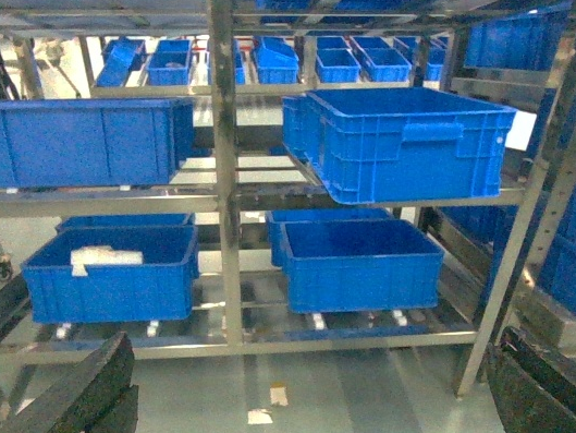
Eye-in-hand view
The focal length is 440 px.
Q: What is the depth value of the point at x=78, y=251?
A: about 108.9 cm
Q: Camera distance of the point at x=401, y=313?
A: about 121.2 cm
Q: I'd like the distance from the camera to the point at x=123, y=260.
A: about 110.9 cm
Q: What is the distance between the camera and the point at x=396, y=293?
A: about 120.9 cm
